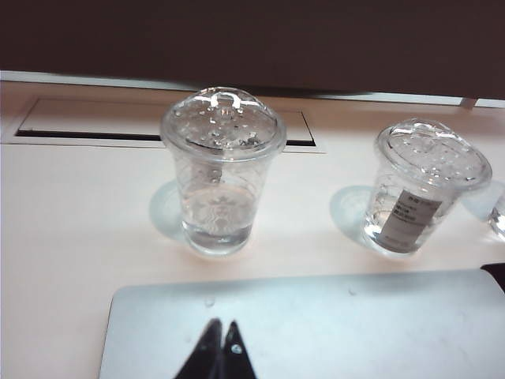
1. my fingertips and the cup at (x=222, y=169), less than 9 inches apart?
Yes.
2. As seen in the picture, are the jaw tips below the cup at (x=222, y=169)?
Yes.
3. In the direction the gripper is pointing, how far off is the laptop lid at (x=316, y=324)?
The approach depth from the fingertips to the laptop lid at (x=316, y=324) is about 4.8 inches.
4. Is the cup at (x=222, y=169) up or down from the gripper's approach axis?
For pointing at the cup at (x=222, y=169), the required vertical shift in the tool frame is down.
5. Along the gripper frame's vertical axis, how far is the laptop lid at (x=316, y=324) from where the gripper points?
In gripper coordinates, the vertical correction needed to align with the laptop lid at (x=316, y=324) is 5.4 inches down.
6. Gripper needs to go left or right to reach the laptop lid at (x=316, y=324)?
The side of the gripper that the laptop lid at (x=316, y=324) is on is the right.
